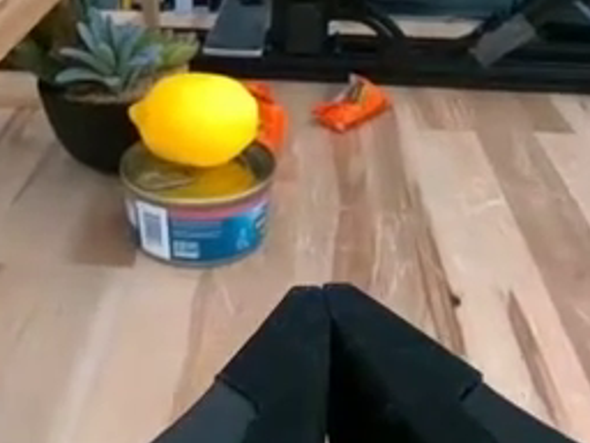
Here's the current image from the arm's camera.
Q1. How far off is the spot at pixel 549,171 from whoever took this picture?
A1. 20.4 inches

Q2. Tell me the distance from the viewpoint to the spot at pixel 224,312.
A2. 14.8 inches

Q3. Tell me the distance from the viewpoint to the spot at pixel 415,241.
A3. 17.3 inches

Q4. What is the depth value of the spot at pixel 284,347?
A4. 3.2 inches

